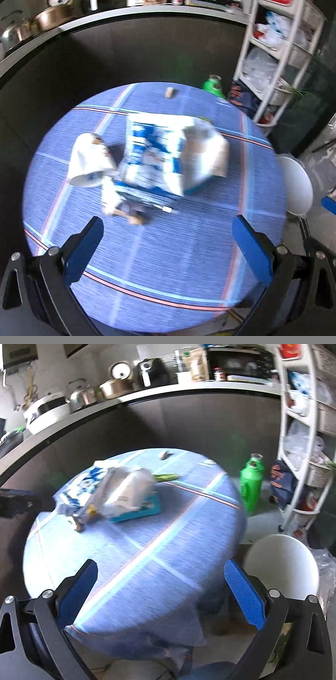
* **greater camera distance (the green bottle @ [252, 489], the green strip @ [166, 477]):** the green bottle
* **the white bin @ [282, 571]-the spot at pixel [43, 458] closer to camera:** the white bin @ [282, 571]
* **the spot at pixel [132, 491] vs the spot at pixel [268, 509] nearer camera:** the spot at pixel [132, 491]
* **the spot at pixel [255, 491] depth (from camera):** 82 cm
